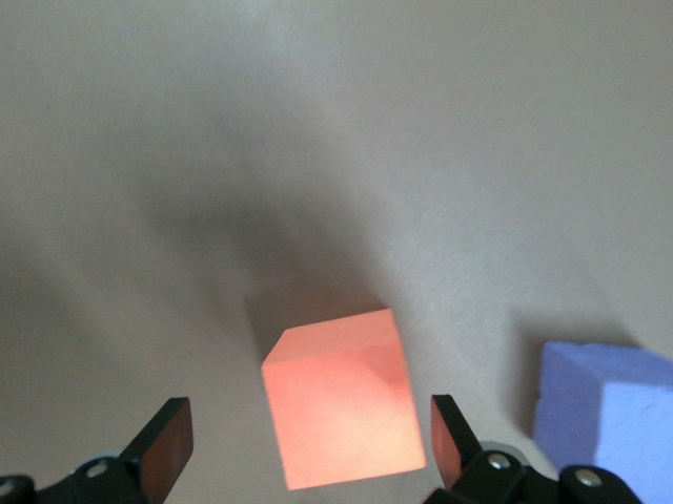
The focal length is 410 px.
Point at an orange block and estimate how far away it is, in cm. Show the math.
Pixel: (334, 375)
Endpoints: (273, 415), (409, 387)
Span in the image = sqrt((409 - 273)^2 + (415 - 387)^2) = 139 px
Real span ≈ 6.0 cm
Distance = focal length * real span / span in the image = 410 * 6.0 / 139 = 17.7 cm
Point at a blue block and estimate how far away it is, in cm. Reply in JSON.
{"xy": [604, 415], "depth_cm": 17.4}
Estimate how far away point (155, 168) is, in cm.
22.9
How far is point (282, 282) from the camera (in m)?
0.231
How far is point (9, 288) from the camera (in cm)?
23.8
